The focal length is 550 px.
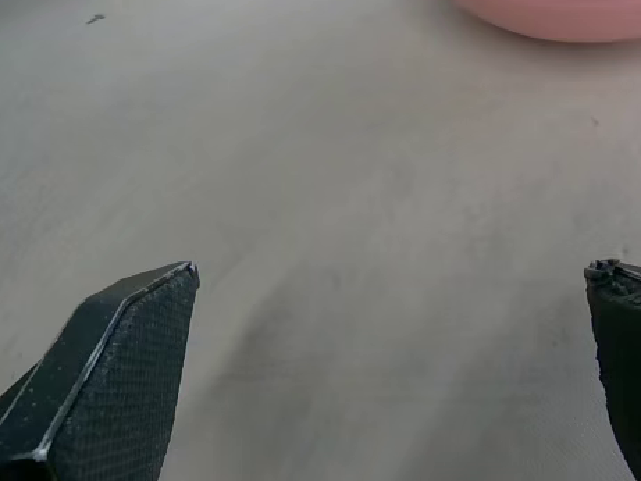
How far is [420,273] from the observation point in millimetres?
129

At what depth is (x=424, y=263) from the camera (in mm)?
130

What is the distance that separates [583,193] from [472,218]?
2.7 cm

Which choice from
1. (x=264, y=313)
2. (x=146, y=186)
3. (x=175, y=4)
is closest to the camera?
(x=264, y=313)

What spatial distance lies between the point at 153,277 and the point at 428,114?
103 millimetres

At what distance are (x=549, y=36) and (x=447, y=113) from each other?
0.129ft

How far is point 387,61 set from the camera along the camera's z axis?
0.594 feet

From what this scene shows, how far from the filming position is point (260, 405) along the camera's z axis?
11.8 cm

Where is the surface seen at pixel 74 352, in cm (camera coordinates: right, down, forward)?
(-3.0, 1.4, 6.8)

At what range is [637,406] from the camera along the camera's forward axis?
0.077 m

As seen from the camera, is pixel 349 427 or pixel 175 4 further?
pixel 175 4

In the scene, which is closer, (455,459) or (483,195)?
(455,459)

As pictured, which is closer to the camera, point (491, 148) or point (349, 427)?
point (349, 427)

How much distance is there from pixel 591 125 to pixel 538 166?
0.021m

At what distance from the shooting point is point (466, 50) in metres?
0.175

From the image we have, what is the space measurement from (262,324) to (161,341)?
4.7 cm

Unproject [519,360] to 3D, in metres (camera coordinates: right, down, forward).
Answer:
(0.040, 0.025, 0.110)

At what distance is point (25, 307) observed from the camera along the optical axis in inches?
6.14

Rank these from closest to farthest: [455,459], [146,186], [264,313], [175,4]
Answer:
[455,459], [264,313], [146,186], [175,4]

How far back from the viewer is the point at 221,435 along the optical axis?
0.379ft

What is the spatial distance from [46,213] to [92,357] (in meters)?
0.130

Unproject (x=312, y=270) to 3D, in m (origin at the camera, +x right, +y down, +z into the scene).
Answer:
(-0.002, 0.007, 0.137)

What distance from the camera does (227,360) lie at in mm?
127
